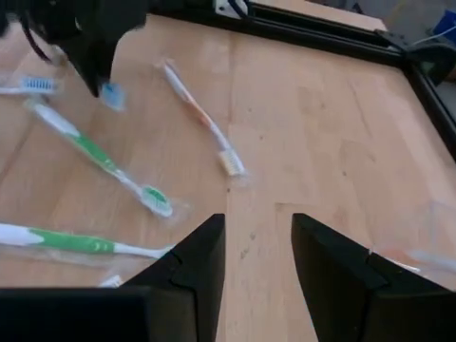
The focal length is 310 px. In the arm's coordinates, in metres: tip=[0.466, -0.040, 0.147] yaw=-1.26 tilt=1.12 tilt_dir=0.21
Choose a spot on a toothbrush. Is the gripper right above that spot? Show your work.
Toothbrush: pixel (154, 199)
Going straight down, the gripper lands at: (202, 335)
Offset right in the image ~ -0.048 m
Offset up in the image ~ 0.095 m
Image right, in the arm's axes = (cos(yaw), sin(yaw)) = (cos(-1.26), sin(-1.26)) = (0.306, -0.952)
Image up, in the arm's axes = (-sin(yaw), cos(yaw)) = (0.952, 0.306)
Move = offset right * image right + offset up * image up = -0.048 * (0.306, -0.952) + 0.095 * (0.952, 0.306) = (0.076, 0.075) m
Goal = tip + move = (0.466, -0.040) + (0.076, 0.075) = (0.542, 0.035) m
Length of the move = sqrt(0.076**2 + 0.075**2) = 0.107 m
Lined up (within 0.02 m)? 0.107 >= 0.02, so no
